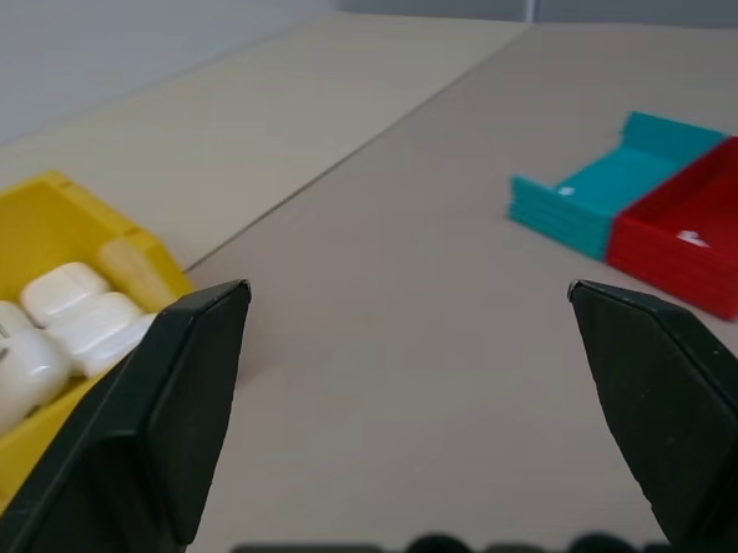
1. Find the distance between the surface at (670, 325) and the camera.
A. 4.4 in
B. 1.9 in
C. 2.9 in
C.
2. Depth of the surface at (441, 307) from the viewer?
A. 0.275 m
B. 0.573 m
A.
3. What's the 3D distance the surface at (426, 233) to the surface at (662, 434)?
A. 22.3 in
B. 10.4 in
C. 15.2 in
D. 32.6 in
B.
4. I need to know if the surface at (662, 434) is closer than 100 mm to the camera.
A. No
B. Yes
B.
